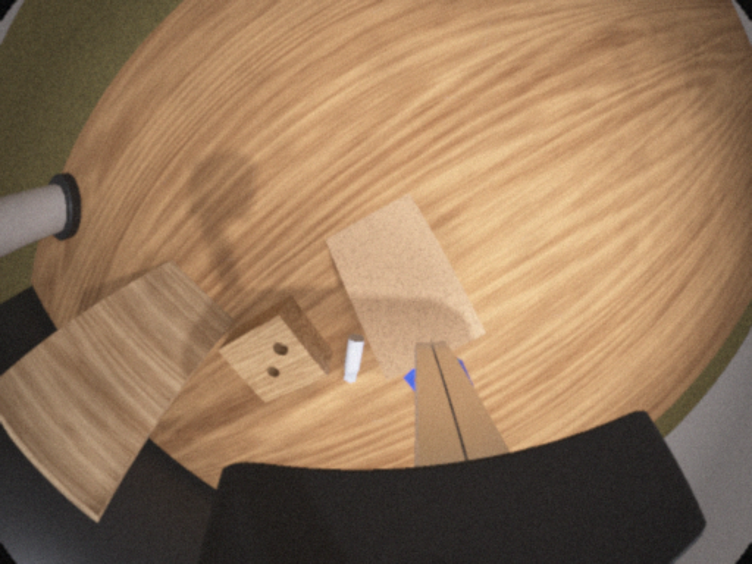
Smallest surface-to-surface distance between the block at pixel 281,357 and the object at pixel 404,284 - 5.5 centimetres
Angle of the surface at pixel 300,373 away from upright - 90 deg
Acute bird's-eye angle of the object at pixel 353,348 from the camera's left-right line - 81 deg
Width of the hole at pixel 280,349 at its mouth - 1.4 centimetres
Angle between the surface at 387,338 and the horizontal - 35 deg
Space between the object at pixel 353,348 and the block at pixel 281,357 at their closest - 1.3 centimetres
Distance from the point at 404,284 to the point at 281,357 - 12.4 centimetres
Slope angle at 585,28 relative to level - 0 deg
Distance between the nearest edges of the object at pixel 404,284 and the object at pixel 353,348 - 1.8 centimetres
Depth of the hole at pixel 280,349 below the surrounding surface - 1.5 centimetres
